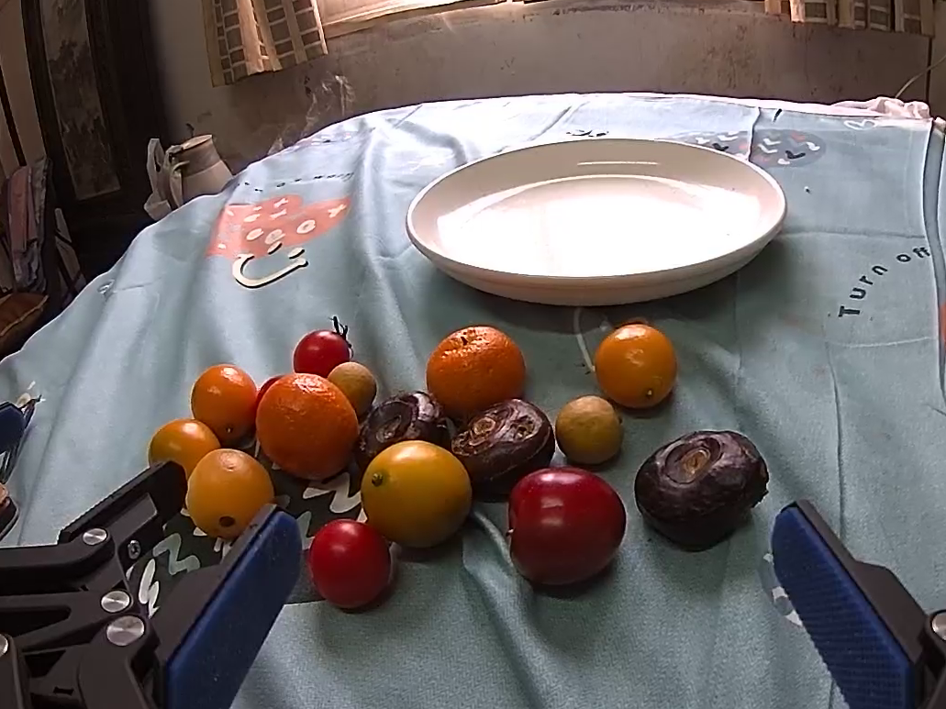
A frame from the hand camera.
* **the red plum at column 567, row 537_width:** 0.04 metres
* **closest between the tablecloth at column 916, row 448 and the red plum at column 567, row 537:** the red plum
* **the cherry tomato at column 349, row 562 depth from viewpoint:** 0.17 metres
